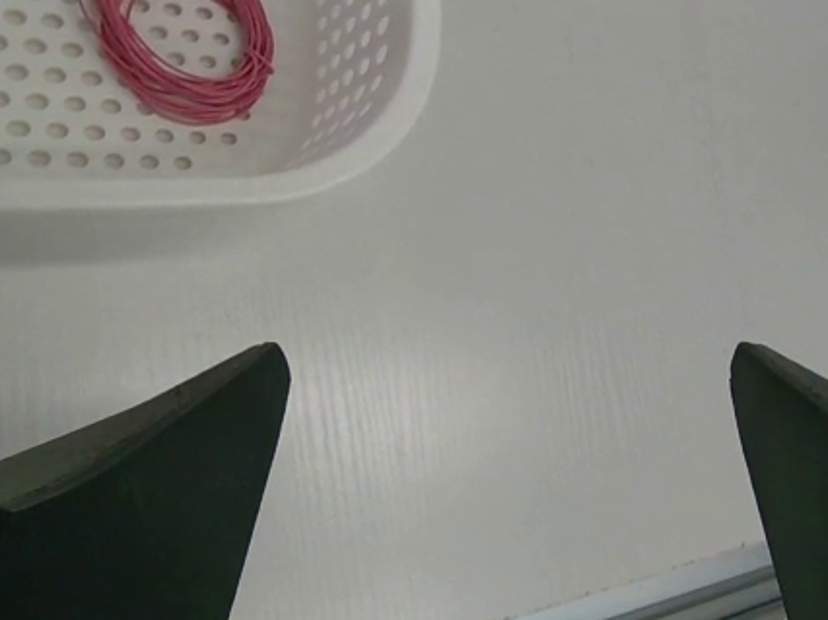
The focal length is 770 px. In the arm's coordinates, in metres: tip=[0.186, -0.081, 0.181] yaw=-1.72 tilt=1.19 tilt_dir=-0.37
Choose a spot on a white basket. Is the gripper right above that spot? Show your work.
White basket: at (10, 115)
Spot straight below the gripper: (292, 412)
Offset right in the image ≈ -0.108 m
Offset up in the image ≈ 0.099 m
Image right, in the arm's axes = (cos(yaw), sin(yaw)) = (cos(-1.72), sin(-1.72)) = (-0.149, -0.989)
Image up, in the arm's axes = (-sin(yaw), cos(yaw)) = (0.989, -0.149)
Move = offset right * image right + offset up * image up = -0.108 * (-0.149, -0.989) + 0.099 * (0.989, -0.149) = (0.114, 0.092) m
New position = tip + move = (0.186, -0.081) + (0.114, 0.092) = (0.300, 0.011) m
Distance to move = sqrt(0.114^2 + 0.092^2) = 0.146 m
Lined up (within 0.02 m)? 0.146 >= 0.02, so no
